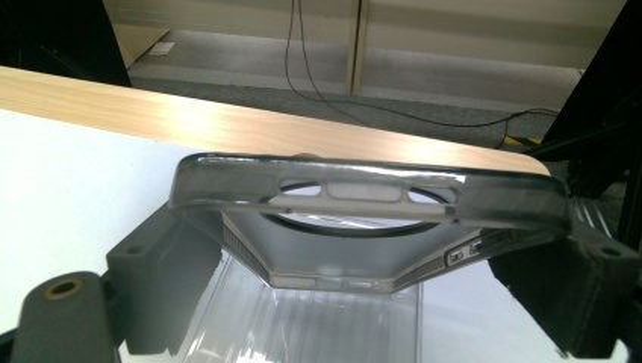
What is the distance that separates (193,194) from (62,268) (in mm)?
257

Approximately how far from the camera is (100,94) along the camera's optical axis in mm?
428

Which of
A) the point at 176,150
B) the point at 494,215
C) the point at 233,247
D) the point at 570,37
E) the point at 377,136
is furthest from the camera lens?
the point at 570,37

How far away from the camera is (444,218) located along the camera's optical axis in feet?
0.198

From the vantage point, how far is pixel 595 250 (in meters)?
0.063

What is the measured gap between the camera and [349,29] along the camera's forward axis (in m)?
1.321

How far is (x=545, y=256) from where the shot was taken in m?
0.074

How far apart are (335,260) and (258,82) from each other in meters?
1.679

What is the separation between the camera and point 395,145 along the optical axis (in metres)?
0.364

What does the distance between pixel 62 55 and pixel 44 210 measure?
131.0 cm

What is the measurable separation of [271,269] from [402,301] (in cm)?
10.8

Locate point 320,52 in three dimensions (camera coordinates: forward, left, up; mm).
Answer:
(1818, 1, 713)

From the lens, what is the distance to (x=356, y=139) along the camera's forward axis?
1.212 feet

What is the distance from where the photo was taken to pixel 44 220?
0.271 metres

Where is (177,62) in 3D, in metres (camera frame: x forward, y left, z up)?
(1.823, 0.793, 0.658)

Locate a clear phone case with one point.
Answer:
(364, 218)

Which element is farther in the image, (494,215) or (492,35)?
(492,35)

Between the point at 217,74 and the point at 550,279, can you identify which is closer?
the point at 550,279
